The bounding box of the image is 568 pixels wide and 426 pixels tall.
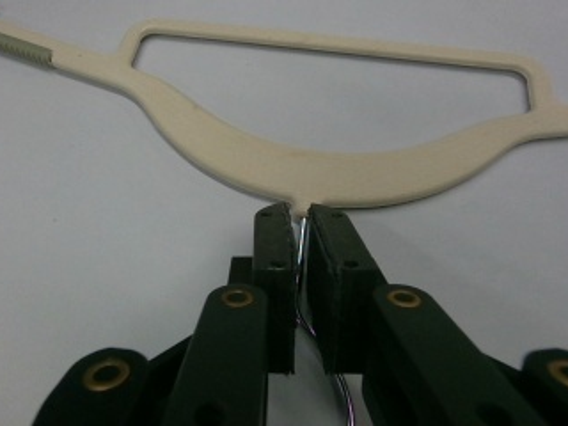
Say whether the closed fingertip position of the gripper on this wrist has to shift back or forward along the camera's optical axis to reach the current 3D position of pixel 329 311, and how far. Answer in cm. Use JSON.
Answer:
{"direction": "back", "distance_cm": 3.6}

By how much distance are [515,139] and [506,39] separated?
4.8 centimetres

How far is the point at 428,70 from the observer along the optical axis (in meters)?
0.142

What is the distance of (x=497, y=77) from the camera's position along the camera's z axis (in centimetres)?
14.1

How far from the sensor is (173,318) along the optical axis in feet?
0.336

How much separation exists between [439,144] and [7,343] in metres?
0.138

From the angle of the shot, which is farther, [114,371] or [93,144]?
[93,144]

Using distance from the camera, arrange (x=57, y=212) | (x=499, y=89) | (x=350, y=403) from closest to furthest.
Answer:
(x=350, y=403)
(x=57, y=212)
(x=499, y=89)

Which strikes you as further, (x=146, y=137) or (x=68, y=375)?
(x=146, y=137)

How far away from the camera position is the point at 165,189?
0.391 ft

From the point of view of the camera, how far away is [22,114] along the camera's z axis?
0.428ft

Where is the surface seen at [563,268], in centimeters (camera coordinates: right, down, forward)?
(7.8, 1.6, 11.1)

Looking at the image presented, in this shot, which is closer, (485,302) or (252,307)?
(252,307)

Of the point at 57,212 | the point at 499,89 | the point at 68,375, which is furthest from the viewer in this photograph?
the point at 499,89

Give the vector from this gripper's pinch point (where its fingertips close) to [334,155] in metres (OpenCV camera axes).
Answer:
(0.013, -0.025, 0.011)

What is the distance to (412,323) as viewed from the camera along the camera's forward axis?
63 mm

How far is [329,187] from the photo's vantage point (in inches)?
4.66

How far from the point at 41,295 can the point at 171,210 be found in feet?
0.140

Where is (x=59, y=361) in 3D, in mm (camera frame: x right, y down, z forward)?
(-58, 39, 97)

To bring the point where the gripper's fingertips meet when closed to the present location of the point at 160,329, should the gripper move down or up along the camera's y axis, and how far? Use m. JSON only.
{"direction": "down", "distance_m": 0.025}

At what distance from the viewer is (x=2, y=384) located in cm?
9.4

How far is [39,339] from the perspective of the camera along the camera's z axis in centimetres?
9.9

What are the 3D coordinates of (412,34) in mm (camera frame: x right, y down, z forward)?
(49, -68, 149)

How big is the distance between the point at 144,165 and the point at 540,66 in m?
0.144

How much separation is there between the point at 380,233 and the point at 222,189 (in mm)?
49

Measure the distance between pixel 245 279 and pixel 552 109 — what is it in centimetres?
12.2

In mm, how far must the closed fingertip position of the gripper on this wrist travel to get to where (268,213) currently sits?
24
